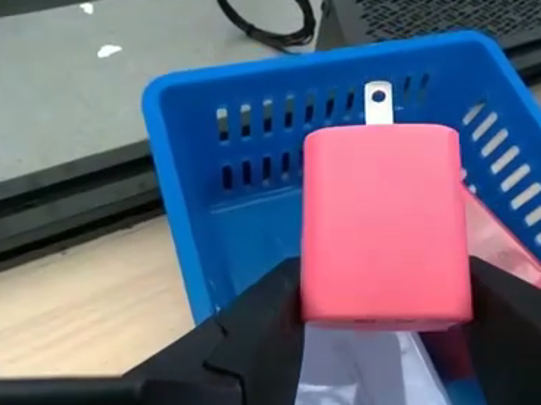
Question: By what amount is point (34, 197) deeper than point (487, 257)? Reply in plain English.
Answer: by 35 mm

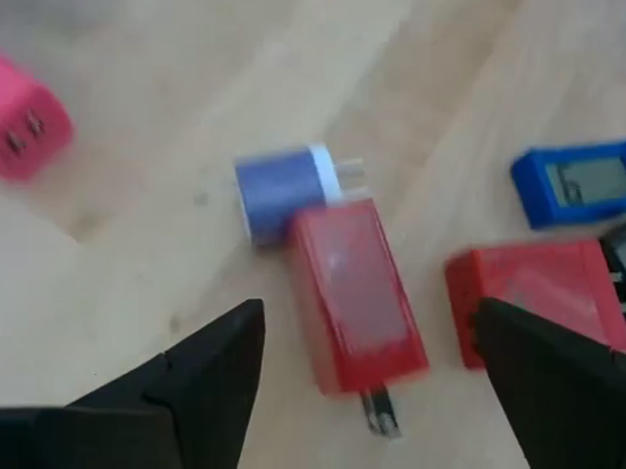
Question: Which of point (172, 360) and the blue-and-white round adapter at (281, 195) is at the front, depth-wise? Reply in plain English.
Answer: Should be point (172, 360).

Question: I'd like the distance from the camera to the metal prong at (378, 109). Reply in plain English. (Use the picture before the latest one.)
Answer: Depth: 131 mm.

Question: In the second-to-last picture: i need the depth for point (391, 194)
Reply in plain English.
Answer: The camera is 86 mm from point (391, 194).

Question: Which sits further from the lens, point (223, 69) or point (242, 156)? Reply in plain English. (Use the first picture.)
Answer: That would be point (242, 156).

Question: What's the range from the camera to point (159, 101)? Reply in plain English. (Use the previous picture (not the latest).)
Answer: That's 124 mm.

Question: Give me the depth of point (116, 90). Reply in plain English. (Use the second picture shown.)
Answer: That's 180 mm.

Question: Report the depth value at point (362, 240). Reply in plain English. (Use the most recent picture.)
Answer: 125 mm or so.

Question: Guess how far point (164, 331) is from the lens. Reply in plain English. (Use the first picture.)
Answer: About 154 mm from the camera.

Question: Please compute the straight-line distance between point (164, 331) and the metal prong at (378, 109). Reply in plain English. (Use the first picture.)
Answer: About 95 mm, straight-line.

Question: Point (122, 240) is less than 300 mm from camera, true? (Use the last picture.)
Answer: Yep.

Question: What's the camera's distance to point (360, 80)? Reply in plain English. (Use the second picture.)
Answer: It's about 202 mm away.

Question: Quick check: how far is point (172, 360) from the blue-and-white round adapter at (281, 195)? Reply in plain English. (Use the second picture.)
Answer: Best guess: 79 mm.

